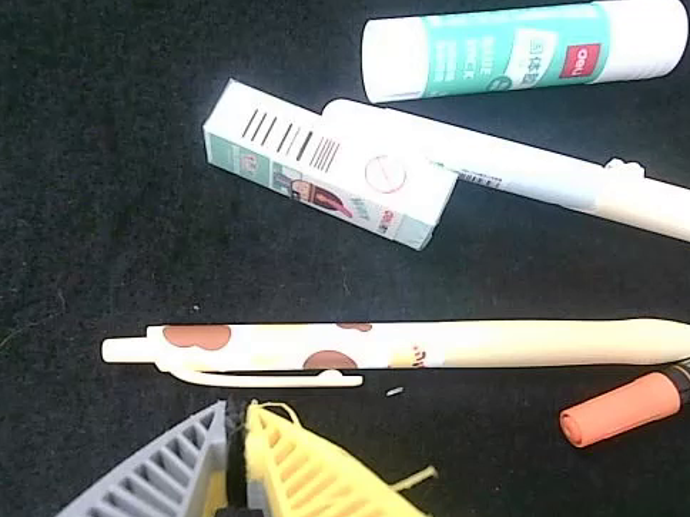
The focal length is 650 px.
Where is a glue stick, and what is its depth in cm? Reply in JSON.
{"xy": [525, 51], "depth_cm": 17.4}
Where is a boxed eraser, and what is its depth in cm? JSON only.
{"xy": [327, 164], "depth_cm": 16.1}
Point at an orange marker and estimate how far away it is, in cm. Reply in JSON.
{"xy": [662, 396], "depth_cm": 15.5}
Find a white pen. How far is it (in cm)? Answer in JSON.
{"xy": [578, 184], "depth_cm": 16.6}
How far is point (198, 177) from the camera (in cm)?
17.4
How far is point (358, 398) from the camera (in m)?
0.159
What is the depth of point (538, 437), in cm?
15.8
